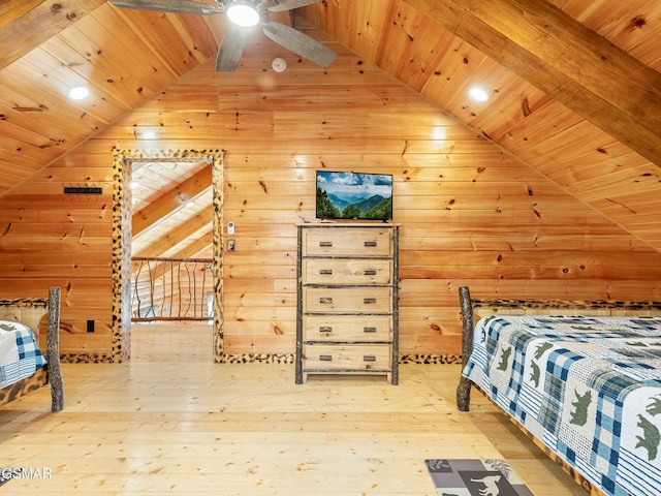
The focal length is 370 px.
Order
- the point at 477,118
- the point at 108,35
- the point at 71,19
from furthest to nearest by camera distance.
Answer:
the point at 477,118 → the point at 108,35 → the point at 71,19

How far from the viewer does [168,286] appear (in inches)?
300

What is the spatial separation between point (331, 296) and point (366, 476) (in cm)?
138

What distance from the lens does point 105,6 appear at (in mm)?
2441

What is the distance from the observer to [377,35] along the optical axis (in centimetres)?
311

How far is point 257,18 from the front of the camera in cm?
193

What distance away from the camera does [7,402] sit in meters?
2.12

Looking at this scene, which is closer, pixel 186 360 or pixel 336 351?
pixel 336 351

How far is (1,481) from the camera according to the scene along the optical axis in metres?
1.72

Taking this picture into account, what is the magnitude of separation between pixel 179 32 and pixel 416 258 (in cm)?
283

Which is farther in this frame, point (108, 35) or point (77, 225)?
point (77, 225)

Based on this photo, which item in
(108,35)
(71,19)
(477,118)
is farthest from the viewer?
(477,118)

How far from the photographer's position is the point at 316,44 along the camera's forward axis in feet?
7.41

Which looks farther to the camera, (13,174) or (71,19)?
(13,174)

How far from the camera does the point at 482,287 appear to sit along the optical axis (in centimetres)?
354

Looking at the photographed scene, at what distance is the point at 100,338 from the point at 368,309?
257cm

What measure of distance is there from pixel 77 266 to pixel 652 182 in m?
4.75

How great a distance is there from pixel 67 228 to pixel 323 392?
2836mm

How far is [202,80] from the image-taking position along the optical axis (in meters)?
3.55

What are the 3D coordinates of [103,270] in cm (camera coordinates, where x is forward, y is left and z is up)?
(351, 214, -21)

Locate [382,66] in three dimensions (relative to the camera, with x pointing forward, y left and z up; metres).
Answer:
(3.51, -0.49, 1.71)

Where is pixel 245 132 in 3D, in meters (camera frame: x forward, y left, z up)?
(3.55, 0.81, 1.10)

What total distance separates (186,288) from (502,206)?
6518 mm
